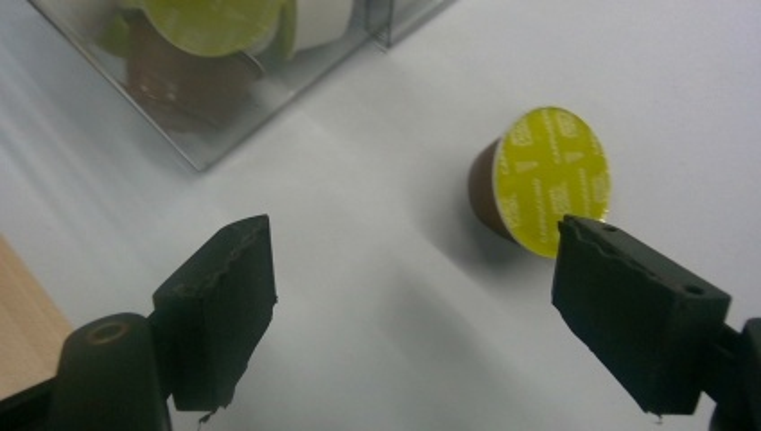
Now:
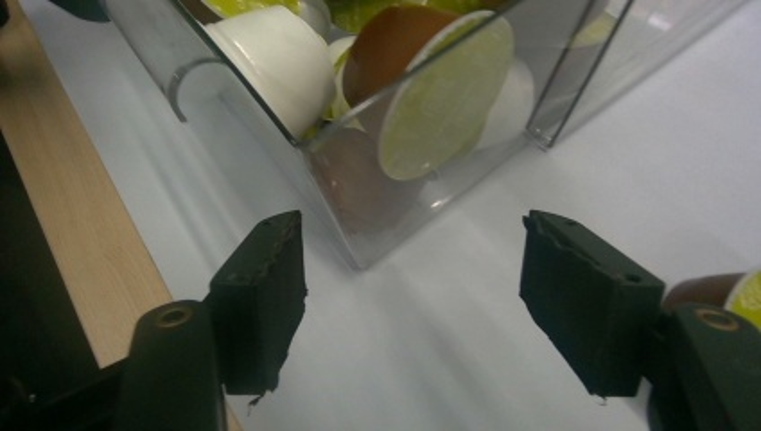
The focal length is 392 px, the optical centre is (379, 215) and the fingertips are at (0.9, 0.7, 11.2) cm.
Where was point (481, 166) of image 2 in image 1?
[319, 64]
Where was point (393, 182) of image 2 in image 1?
[193, 58]
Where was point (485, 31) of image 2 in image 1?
out of view
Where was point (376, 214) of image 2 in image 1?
[201, 109]
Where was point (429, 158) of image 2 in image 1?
[227, 31]
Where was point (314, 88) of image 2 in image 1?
out of view
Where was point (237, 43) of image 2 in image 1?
out of view
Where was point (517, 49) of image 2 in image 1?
out of view
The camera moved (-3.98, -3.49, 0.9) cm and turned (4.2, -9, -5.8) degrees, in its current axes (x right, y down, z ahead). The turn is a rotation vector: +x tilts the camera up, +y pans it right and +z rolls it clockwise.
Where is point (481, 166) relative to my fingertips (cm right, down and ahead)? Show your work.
In image 1: (319, 64)
Lens distortion: small
Corrected for the turn = (319, 64) rotated by (-4.2, 9, 5.8) degrees = (395, 95)
Parallax in x = 395 - 481 = -86 px
Pixels from centre = 395 - 379 = 16 px
Depth = (focal length * move right - pixels from centre * move ahead) / parallax = (392 * (-3.98) - 16 * 0.9) / (-86) = (-1560.16 - 14.4) / (-86) = -1574.56 / (-86) = 18.3 cm
Right of the camera = (x - centre x) * depth / focal length = (481 - 379) * 18.3 / 392 = 4.8 cm
Down from the camera = (y - centre y) * depth / focal length = (166 - 215) * 18.3 / 392 = -2.3 cm
Offset = (right, down, depth) - fingertips = (4.8, -2.3, 18.3) - (0.9, 0.7, 11.2) = (3.9, -3.0, 7.1) cm
Between the fingers? no
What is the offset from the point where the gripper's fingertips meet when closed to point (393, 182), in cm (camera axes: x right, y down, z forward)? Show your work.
In image 1: (193, 58)
Lens distortion: small
Corrected for the turn = (193, 58) rotated by (-4.2, 9, 5.8) degrees = (281, 85)
Parallax in x = 281 - 393 = -112 px
Pixels from centre = 281 - 379 = -98 px
Depth = (focal length * move right - pixels from centre * move ahead) / parallax = (392 * (-3.98) - (-98) * 0.9) / (-112) = (-1560.16 - (-88.2)) / (-112) = -1471.96 / (-112) = 13.1 cm
Right of the camera = (x - centre x) * depth / focal length = (393 - 379) * 13.1 / 392 = 0.5 cm
Down from the camera = (y - centre y) * depth / focal length = (182 - 215) * 13.1 / 392 = -1.1 cm
Offset = (right, down, depth) - fingertips = (0.5, -1.1, 13.1) - (0.9, 0.7, 11.2) = (-0.4, -1.8, 1.9) cm
Between the fingers? no
